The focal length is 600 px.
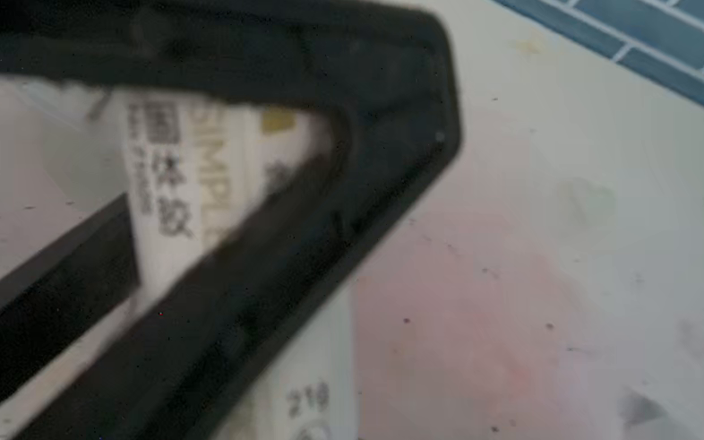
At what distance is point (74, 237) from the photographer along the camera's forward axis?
8.3 centimetres

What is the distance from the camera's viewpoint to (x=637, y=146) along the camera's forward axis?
51.6cm

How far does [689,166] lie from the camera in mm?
523

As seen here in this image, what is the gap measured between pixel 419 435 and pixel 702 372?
7.96 inches

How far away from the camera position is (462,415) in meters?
0.37

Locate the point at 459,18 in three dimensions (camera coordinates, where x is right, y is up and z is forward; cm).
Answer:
(8.8, 16.2, 52.0)

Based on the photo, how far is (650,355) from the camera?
0.43 meters

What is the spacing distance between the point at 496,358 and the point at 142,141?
35.6 cm

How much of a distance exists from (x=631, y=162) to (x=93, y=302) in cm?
49.2

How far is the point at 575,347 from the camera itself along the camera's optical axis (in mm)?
413

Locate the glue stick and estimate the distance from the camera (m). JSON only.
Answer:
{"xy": [227, 163], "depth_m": 0.057}

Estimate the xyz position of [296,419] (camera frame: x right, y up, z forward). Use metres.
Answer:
(-0.007, -0.020, 0.070)

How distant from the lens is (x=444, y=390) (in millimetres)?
369

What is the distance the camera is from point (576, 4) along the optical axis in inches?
21.86

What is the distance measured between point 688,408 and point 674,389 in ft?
0.04
